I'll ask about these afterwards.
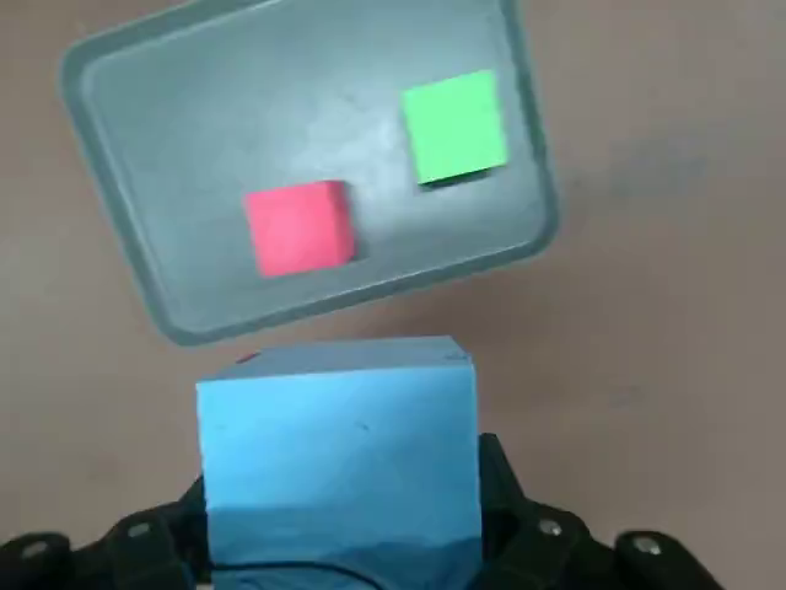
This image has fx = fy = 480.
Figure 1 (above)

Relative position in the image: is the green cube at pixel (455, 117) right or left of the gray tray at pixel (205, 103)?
right
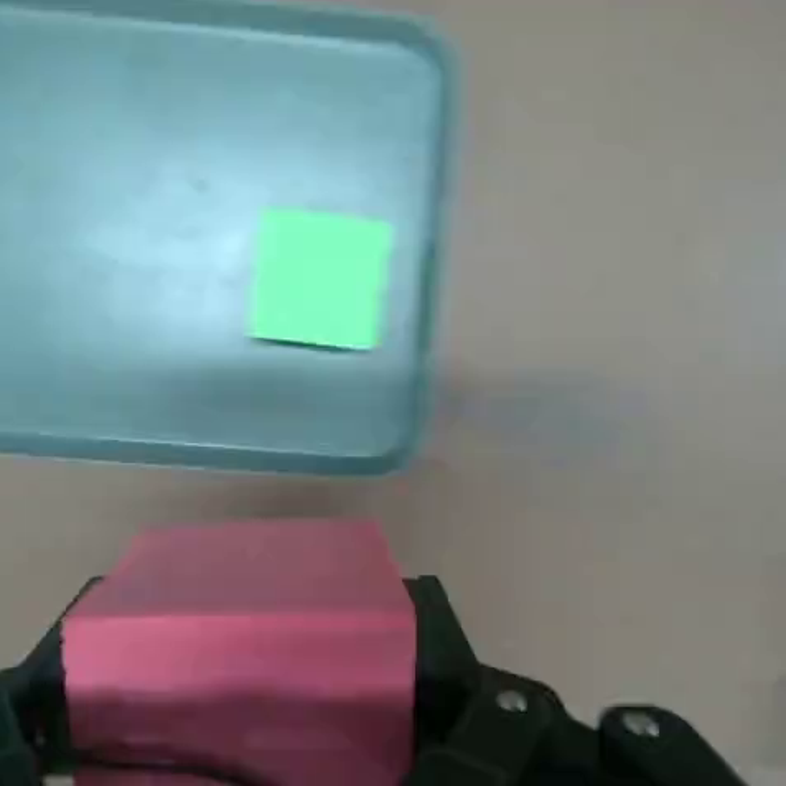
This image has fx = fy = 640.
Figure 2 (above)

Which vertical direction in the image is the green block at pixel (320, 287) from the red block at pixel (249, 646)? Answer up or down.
up
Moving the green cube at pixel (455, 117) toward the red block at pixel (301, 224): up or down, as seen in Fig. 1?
down
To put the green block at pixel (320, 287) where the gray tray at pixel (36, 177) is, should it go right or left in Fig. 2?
left
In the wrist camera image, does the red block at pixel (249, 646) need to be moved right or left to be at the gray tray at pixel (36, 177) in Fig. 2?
left
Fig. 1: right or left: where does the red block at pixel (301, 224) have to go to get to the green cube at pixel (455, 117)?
right
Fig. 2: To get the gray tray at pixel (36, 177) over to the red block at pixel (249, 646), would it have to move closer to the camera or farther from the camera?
closer
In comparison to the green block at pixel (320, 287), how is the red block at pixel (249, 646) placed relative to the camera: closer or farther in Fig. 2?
closer
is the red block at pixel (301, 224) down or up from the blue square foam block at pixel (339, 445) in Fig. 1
up
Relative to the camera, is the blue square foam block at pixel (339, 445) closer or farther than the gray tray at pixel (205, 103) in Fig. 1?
closer
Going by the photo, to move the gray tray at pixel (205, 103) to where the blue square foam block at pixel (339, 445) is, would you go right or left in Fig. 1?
right
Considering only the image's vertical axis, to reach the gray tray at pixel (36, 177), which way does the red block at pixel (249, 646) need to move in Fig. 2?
up
